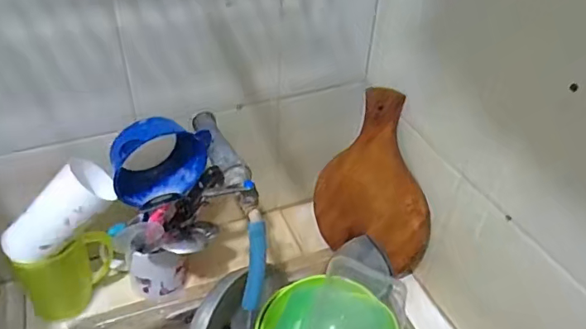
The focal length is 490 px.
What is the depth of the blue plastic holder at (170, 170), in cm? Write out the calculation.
Edges: (110, 160), (207, 160)
Real span: about 12.1 cm
Span in pixels = 207 - 110 = 97 px
Distance = focal length * real span / span in pixels = 490 * 12.1 / 97 = 61.1 cm
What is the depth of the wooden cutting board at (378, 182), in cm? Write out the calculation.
Edges: (366, 89), (405, 274)
Real span: about 26.9 cm
Span in pixels = sqrt((405 - 366)^2 + (274 - 89)^2) = 189 px
Distance = focal length * real span / span in pixels = 490 * 26.9 / 189 = 69.7 cm
